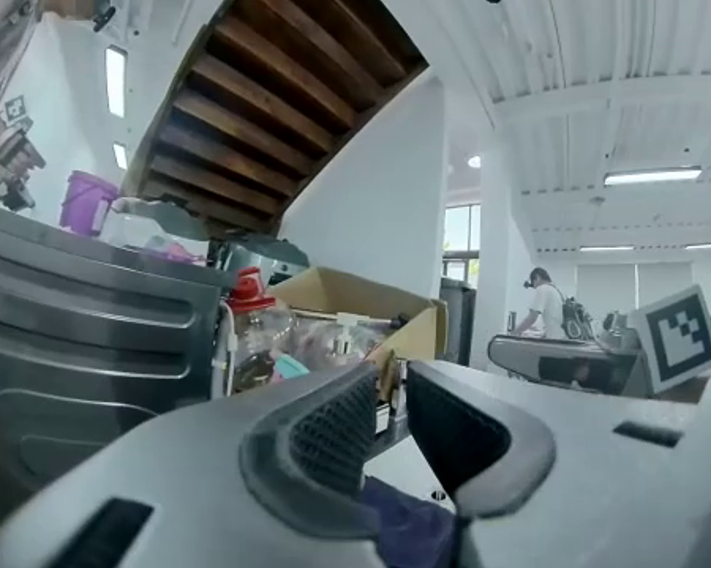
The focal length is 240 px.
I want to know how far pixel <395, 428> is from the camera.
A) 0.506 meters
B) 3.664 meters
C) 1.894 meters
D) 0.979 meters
A
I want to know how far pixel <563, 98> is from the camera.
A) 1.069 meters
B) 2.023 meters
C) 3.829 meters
A
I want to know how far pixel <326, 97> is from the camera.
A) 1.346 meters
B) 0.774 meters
A
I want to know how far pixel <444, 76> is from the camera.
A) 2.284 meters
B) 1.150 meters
B
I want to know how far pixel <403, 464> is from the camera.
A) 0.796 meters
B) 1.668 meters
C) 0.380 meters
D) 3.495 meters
C
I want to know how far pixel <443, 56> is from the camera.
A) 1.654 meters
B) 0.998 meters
B
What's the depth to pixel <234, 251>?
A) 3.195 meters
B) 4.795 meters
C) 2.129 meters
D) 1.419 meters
D
